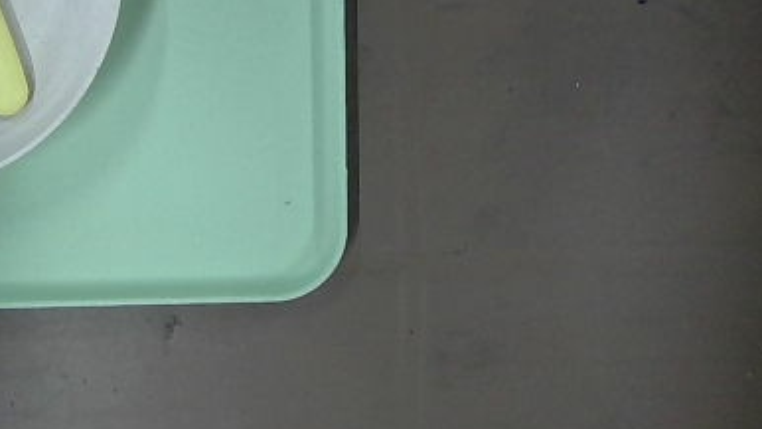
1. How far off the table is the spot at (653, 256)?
Around 0.0 inches
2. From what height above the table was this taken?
Around 17.0 inches
